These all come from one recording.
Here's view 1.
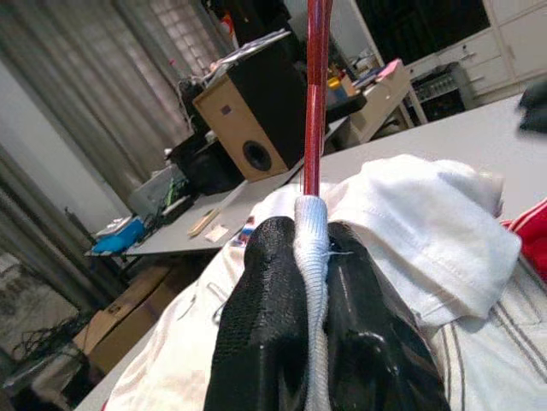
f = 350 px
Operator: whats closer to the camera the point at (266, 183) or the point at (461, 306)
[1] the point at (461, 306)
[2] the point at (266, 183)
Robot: 1
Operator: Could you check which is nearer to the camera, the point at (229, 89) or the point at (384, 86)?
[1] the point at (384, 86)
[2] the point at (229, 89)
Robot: 2
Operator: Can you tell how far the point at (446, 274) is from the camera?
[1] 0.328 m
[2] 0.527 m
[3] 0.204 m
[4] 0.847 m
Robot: 3
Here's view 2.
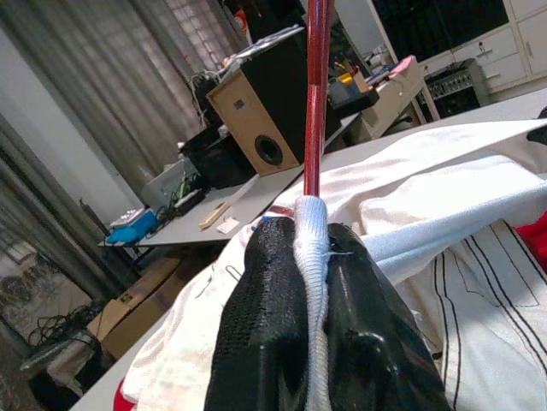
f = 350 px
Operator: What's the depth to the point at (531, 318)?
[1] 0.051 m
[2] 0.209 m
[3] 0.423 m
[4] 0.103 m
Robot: 2
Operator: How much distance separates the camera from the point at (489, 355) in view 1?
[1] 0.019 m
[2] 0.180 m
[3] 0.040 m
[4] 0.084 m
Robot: 2
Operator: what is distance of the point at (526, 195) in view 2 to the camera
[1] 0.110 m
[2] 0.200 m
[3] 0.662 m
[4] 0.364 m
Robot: 2
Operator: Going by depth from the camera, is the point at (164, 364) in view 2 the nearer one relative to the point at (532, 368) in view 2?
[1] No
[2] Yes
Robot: 1
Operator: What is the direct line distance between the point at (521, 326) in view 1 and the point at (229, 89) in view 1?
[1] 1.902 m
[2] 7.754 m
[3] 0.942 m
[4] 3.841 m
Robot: 3
